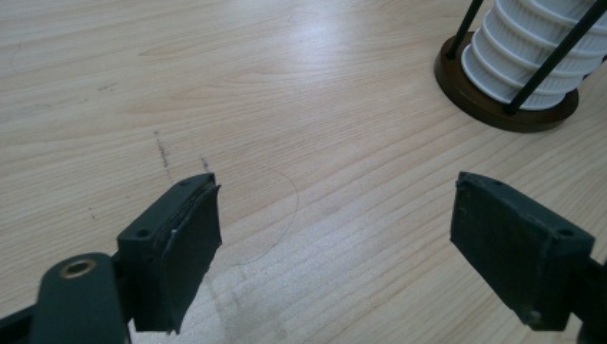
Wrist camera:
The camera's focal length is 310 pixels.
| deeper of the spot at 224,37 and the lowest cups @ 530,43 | The spot at 224,37. |
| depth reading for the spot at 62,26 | 246 millimetres. |
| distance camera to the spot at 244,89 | 224 millimetres. |
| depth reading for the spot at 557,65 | 182 millimetres. |
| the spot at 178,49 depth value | 242 millimetres. |
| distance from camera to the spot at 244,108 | 214 millimetres. |
